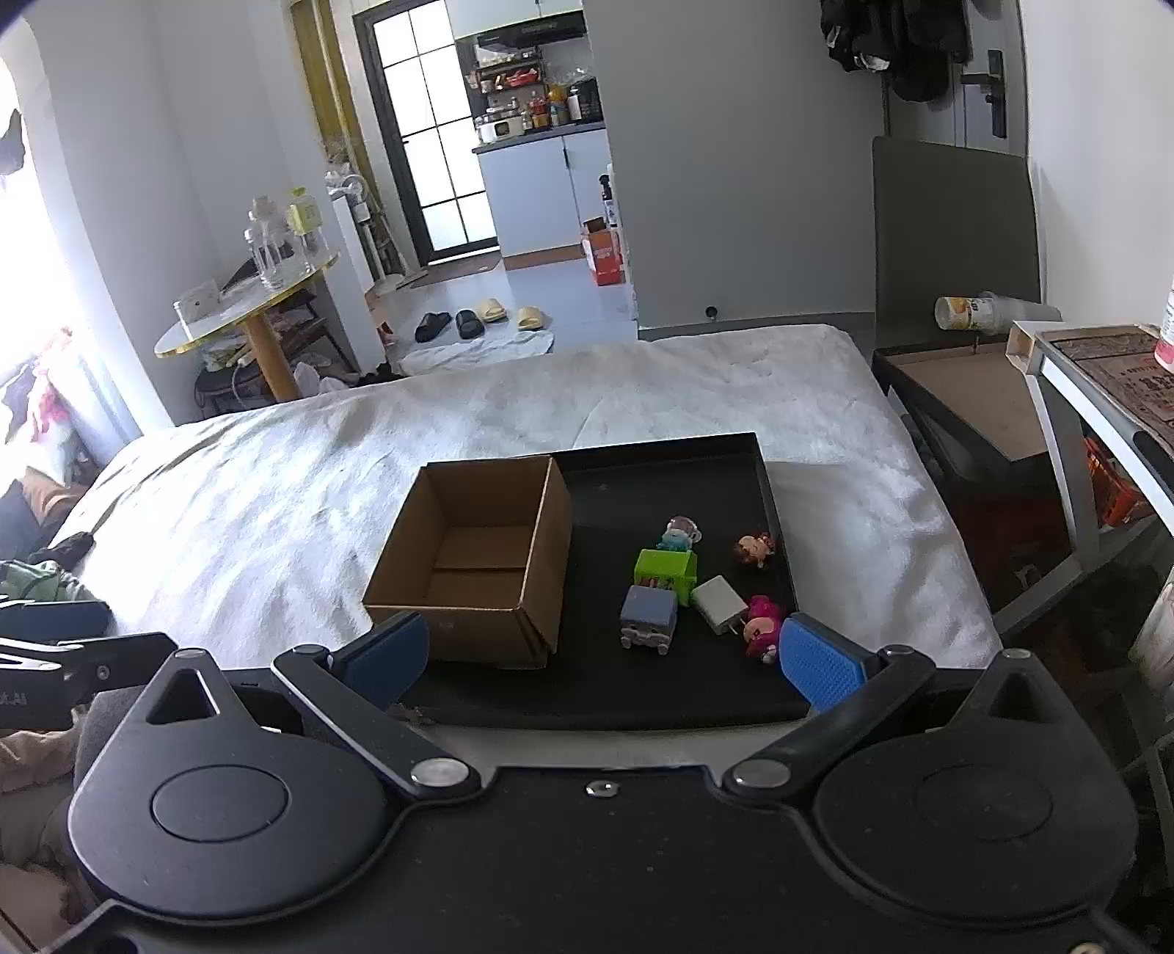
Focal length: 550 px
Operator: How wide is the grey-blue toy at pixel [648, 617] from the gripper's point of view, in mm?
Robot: Just about 49 millimetres.
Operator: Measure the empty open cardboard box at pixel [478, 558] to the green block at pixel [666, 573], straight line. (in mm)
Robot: Just about 220 millimetres.
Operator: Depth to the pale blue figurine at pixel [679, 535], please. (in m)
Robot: Approximately 0.555 metres.
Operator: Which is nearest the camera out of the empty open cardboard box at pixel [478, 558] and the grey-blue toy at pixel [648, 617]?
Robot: The grey-blue toy, it seems.
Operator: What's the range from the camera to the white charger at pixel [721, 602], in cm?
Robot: The depth is 48.8 centimetres.
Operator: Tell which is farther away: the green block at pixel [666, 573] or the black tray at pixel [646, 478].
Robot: The black tray, by depth.
